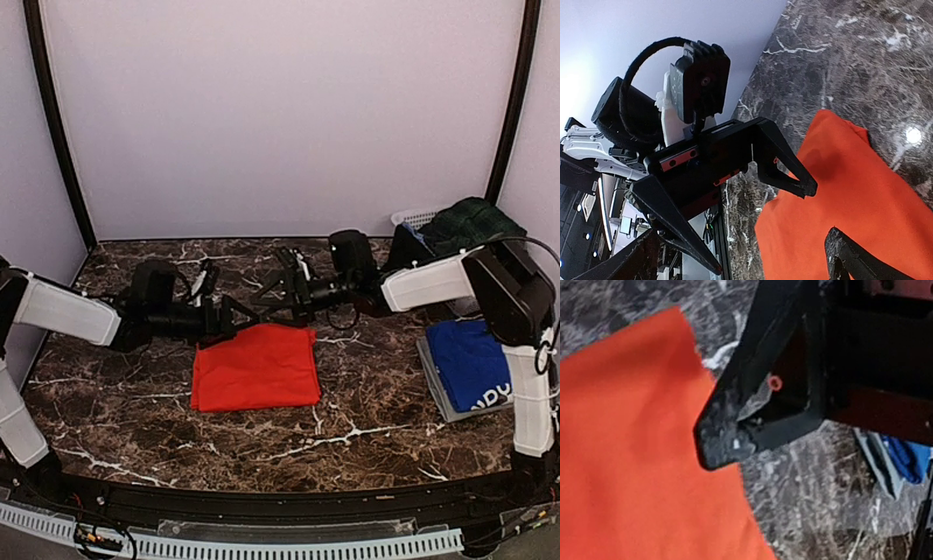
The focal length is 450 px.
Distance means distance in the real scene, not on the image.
**how far the point at (x=902, y=503) from the point at (x=847, y=412)**
423 millimetres

**how far the point at (x=771, y=530) from the point at (x=697, y=365)**
135 millimetres

**how far the point at (x=921, y=526) from the point at (x=814, y=505)**
327 millimetres

**Seen from the camera, which is farther off, the point at (x=814, y=505) or the point at (x=847, y=412)?**
The point at (x=814, y=505)

